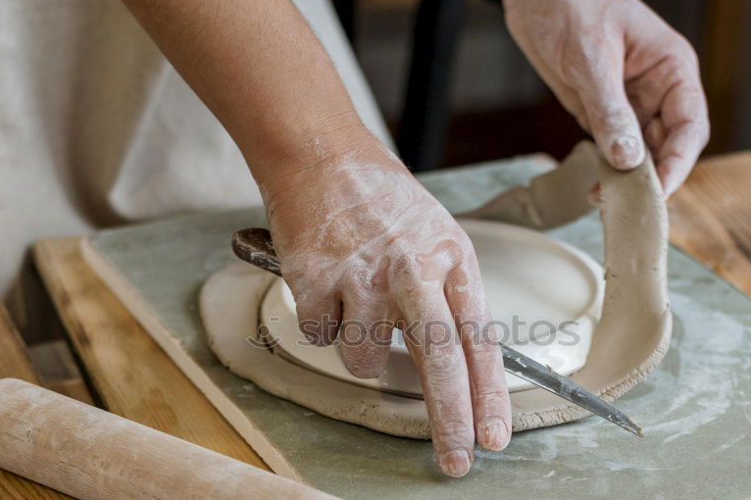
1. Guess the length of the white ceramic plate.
161 mm
